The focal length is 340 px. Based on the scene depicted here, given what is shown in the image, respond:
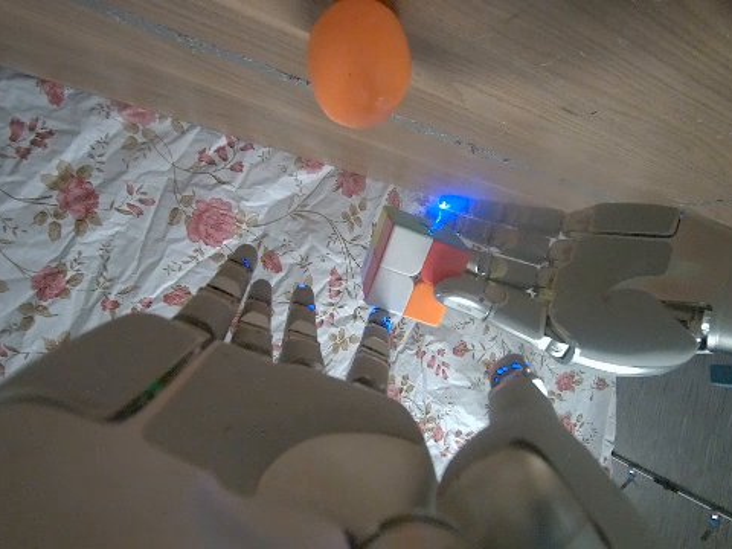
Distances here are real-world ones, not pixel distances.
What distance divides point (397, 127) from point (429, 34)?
0.556 ft

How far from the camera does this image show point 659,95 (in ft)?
0.987

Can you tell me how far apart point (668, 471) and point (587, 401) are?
4.529 feet

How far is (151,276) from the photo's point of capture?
53.7 centimetres

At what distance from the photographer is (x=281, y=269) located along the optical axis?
0.622 metres

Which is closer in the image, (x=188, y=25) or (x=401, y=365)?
(x=188, y=25)

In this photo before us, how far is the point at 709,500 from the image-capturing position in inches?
65.95

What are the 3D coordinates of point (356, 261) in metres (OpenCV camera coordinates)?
(-0.022, -0.022, 0.672)

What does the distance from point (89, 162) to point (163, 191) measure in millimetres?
106

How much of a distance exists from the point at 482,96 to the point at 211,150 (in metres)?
0.435

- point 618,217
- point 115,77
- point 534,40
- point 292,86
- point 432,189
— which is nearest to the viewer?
point 618,217

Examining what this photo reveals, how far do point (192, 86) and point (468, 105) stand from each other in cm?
32.4

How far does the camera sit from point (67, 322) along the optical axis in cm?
49.6

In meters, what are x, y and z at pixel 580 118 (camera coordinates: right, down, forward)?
(0.206, -0.139, 0.352)

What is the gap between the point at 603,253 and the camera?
21.6 cm

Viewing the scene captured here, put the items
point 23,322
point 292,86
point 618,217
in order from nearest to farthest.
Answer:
point 618,217, point 292,86, point 23,322

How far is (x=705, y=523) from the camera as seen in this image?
5.410ft

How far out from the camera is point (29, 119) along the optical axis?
0.464 metres

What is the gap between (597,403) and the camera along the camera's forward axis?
38.74 inches

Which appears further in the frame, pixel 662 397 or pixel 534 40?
pixel 662 397

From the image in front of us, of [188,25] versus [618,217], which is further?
[188,25]

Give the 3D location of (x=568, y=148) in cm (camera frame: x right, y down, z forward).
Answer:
(23.6, -13.6, 42.5)

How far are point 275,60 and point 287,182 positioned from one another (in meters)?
0.299
